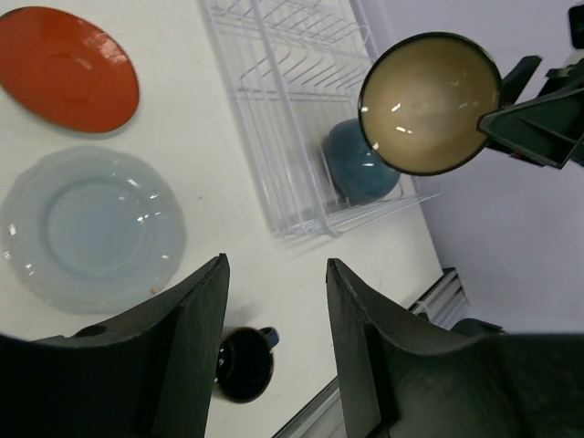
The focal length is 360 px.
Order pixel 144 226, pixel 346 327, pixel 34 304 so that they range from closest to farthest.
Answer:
pixel 346 327, pixel 34 304, pixel 144 226

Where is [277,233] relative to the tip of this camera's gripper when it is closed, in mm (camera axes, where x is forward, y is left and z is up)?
(324, 11, 2)

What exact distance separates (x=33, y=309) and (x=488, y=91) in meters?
0.420

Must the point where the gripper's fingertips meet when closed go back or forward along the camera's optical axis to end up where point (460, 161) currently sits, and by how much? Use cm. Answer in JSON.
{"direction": "forward", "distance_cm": 16.9}

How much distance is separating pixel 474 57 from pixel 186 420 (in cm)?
33.7

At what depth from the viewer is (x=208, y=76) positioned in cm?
45.0

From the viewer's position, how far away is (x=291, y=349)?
44.8cm

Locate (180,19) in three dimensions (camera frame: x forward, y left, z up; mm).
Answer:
(440, 137, 251)

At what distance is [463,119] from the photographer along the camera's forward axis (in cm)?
32.2

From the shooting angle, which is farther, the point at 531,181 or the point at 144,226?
the point at 531,181

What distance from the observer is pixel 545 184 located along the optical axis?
25.36 inches

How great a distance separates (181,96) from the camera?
0.417 meters

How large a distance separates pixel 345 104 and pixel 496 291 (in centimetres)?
51.0

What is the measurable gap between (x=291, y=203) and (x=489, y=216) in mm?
462

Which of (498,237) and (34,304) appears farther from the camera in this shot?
(498,237)

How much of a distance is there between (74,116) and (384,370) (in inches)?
14.12

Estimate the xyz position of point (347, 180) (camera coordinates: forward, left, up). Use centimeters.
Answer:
(53.4, -8.4, 6.1)

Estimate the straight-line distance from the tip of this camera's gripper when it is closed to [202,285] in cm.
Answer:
4.5

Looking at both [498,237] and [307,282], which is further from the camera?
[498,237]

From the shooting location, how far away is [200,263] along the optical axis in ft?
1.279

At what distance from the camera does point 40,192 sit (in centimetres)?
29.0

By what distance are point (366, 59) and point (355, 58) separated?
0.043 meters

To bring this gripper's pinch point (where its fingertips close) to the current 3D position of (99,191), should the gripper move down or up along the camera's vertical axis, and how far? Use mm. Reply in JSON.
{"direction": "up", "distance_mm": 45}

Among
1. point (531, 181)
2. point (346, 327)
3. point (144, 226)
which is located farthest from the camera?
point (531, 181)

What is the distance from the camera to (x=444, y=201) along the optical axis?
2.546ft

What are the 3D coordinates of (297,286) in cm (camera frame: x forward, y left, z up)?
(47.6, -0.8, -8.6)

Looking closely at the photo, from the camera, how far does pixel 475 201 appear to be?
28.85 inches
